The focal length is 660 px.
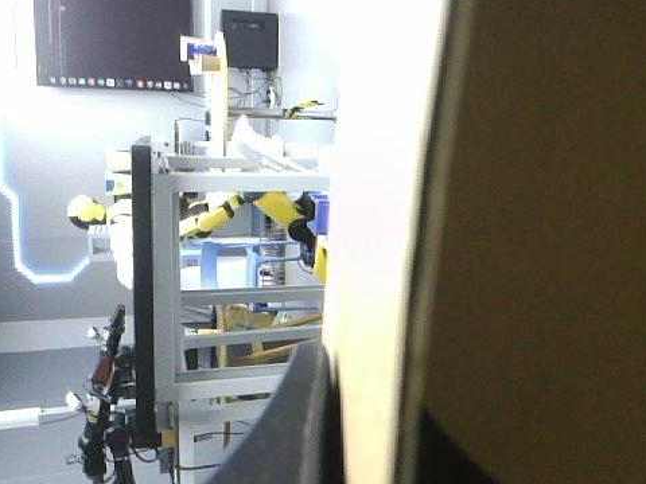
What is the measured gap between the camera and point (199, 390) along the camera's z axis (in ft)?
2.30

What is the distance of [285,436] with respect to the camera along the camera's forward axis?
0.09 metres

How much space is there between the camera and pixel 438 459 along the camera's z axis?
79mm

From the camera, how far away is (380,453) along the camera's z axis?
0.08 metres

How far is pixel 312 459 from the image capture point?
8.0cm

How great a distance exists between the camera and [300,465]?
79 millimetres

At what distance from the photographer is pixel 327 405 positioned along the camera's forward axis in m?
0.10
